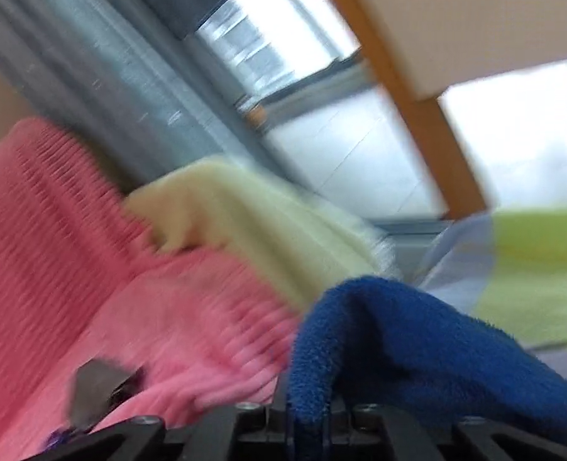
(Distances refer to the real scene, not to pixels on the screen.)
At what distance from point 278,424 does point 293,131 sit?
314.3cm

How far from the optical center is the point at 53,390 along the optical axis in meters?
0.84

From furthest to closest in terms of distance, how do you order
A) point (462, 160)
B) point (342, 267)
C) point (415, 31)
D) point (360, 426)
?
point (342, 267)
point (462, 160)
point (415, 31)
point (360, 426)

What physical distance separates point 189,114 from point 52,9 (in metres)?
0.37

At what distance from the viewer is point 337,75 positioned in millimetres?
2897

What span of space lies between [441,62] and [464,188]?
0.395 feet

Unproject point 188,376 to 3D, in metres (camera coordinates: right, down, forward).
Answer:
(-0.117, 0.174, 0.542)

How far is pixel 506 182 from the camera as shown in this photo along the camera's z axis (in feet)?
4.33

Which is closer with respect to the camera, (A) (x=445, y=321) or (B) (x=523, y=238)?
(A) (x=445, y=321)

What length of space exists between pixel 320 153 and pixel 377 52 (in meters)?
2.20

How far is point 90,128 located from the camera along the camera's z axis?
0.97 metres

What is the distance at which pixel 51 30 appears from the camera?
31.68 inches

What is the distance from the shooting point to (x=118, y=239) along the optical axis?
0.99 m

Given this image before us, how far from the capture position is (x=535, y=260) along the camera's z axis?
1.054ft

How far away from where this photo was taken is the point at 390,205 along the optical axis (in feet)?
5.49

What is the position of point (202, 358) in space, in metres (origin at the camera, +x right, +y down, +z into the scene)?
(-0.104, 0.161, 0.578)

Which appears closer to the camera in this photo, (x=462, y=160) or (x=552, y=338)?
(x=552, y=338)

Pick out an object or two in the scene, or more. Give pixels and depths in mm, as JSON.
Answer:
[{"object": "blue fluffy cloth", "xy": [425, 366], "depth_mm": 124}]
